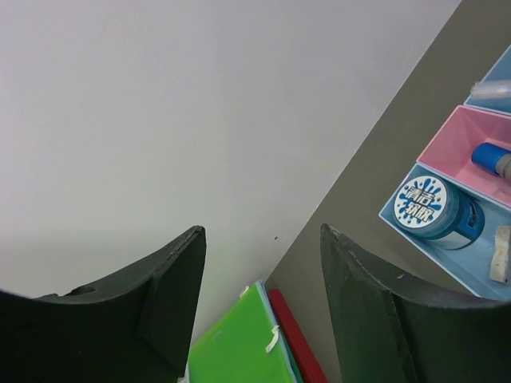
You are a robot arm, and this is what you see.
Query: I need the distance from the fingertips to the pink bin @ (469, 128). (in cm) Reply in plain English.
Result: Distance from the claw tips to the pink bin @ (469, 128) is estimated at 32 cm.
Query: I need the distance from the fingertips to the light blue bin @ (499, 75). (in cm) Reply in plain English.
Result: Distance from the claw tips to the light blue bin @ (499, 75) is estimated at 34 cm.
